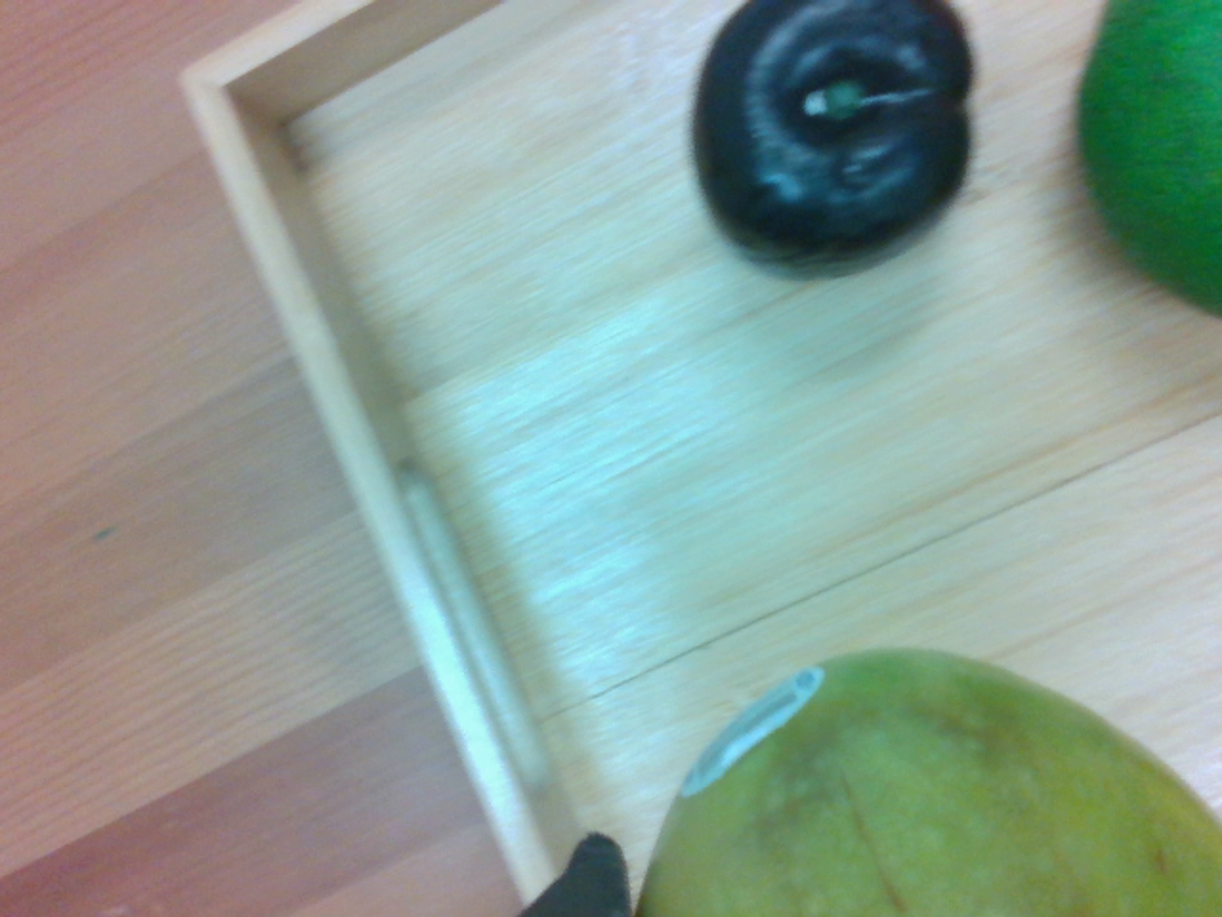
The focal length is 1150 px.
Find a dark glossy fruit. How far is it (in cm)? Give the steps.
Position in the image: (833, 138)
Endpoints: (694, 133), (969, 133)
Apparent size = 969 - 694 = 275 px
True size ≈ 5.3 cm
Depth = focal length · true size / apparent size = 1150 · 5.3 / 275 = 22.2 cm
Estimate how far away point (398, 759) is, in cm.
27.5
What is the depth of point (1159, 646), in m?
0.256
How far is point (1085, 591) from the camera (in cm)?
25.8
